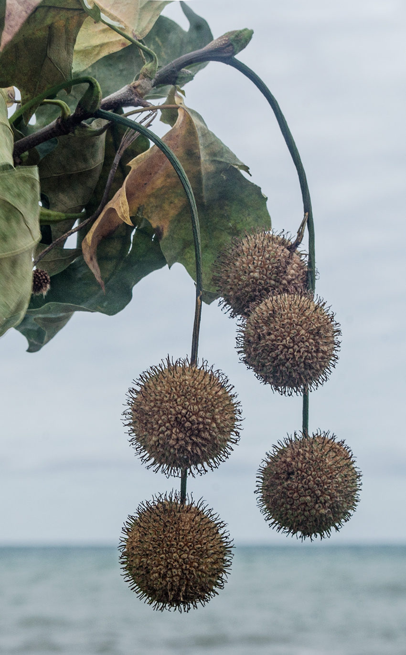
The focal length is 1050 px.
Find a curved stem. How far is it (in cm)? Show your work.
Location: (301, 180)
Endpoints: (240, 62), (306, 434)
Apparent size = √((306 - 240)² + (434 - 62)²) = 378 px
Physical size ≈ 10.4 cm
Depth = focal length · physical size / apparent size = 1050 · 10.4 / 378 = 28.9 cm
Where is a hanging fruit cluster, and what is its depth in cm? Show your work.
Location: (290, 369)
Endpoints: (261, 233), (321, 536)
Apparent size = √((321 - 261)² + (536 - 233)²) = 309 px
Physical size ≈ 8.2 cm
Depth = focal length · physical size / apparent size = 1050 · 8.2 / 309 = 27.9 cm
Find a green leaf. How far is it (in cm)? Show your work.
Location: (170, 200)
Endpoints: (82, 249), (245, 167)
Apparent size = √((245 - 82)² + (249 - 167)²) = 182 px
Physical size ≈ 5.4 cm
Depth = focal length · physical size / apparent size = 1050 · 5.4 / 182 = 31.2 cm
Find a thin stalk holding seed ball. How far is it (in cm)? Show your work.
Location: (196, 230)
Endpoints: (147, 129), (183, 499)
Apparent size = √((183 - 147)² + (499 - 129)²) = 372 px
Physical size ≈ 9.7 cm
Depth = focal length · physical size / apparent size = 1050 · 9.7 / 372 = 27.4 cm
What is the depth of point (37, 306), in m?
0.319
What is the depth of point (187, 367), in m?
0.263
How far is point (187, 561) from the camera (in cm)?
25.3
